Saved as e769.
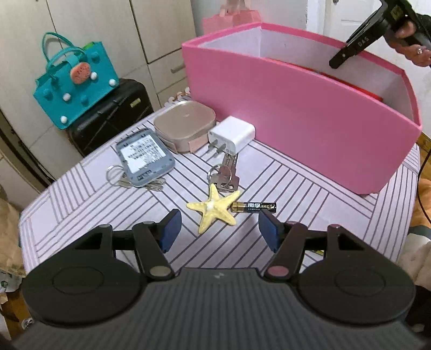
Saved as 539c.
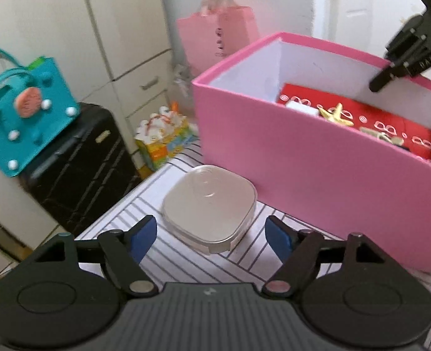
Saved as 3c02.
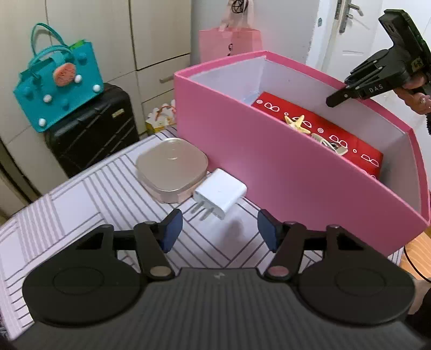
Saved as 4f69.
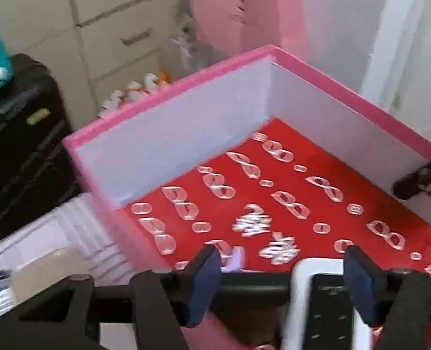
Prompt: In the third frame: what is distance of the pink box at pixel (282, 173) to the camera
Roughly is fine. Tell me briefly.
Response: I'd estimate 18 cm.

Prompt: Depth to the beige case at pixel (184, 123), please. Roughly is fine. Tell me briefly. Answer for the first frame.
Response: Roughly 26 cm.

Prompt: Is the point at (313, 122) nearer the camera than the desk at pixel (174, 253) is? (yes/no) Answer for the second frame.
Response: yes

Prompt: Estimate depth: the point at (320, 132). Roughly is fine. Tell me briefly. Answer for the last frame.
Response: Close to 35 cm.

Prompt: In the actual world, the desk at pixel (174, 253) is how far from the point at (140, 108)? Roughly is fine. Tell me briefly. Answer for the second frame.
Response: Approximately 96 cm.

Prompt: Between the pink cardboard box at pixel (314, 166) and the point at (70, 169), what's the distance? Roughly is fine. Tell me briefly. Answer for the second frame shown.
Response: Looks like 66 cm.

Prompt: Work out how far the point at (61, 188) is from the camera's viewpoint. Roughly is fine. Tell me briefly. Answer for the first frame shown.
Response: 24 cm from the camera.

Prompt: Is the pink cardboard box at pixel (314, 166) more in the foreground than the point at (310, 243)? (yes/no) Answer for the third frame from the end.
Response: no

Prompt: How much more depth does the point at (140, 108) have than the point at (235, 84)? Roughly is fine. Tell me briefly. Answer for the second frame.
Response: Approximately 79 cm.

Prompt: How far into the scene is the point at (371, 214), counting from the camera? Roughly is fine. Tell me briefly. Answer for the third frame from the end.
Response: It's about 15 cm away.

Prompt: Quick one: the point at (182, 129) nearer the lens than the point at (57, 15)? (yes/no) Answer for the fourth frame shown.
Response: yes

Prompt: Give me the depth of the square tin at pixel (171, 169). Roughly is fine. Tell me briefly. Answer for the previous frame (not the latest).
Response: I'd say 22 cm.

